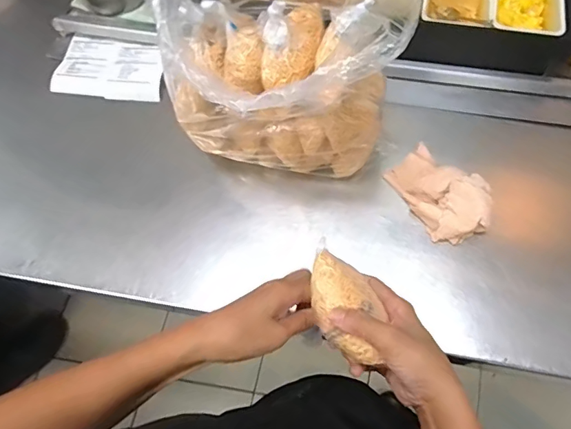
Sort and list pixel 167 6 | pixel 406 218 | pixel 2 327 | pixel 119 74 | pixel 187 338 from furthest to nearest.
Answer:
1. pixel 2 327
2. pixel 119 74
3. pixel 406 218
4. pixel 167 6
5. pixel 187 338

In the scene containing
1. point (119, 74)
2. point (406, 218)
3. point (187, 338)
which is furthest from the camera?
point (119, 74)

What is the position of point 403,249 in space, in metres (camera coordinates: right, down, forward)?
(0.142, 0.041, 0.535)

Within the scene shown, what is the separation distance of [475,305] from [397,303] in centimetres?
14.4

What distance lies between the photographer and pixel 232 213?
59.9 centimetres

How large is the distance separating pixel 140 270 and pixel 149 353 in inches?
8.48

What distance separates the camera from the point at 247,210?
595 millimetres

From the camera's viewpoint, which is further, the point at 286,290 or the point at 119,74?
the point at 119,74

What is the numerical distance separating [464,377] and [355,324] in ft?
3.423

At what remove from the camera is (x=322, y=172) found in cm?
57.2

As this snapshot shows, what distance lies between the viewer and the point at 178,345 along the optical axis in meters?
0.387

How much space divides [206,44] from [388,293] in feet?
1.021

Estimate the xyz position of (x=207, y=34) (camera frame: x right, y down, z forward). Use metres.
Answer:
(-0.075, -0.186, 0.490)

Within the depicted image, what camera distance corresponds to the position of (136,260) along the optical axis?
1.960 ft

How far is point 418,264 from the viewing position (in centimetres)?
52.1

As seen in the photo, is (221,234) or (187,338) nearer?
(187,338)

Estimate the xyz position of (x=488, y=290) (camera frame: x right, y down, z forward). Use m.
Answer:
(0.235, 0.088, 0.505)

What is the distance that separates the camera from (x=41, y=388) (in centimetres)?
39.5

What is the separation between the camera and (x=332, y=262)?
413mm

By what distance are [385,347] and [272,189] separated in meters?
0.285

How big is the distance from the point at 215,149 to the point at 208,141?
1.6 cm

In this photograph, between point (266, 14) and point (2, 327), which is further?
point (2, 327)

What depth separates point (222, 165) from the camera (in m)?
0.620
